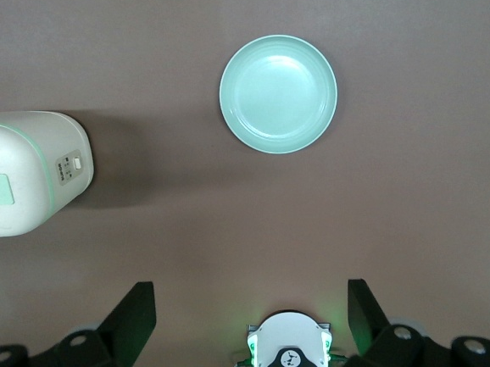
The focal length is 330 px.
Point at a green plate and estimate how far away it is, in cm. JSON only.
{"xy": [277, 83], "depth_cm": 55.8}
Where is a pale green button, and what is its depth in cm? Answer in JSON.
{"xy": [6, 197], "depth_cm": 43.2}
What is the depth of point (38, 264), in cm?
67.0
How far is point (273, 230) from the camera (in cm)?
65.5
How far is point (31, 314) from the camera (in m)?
0.71
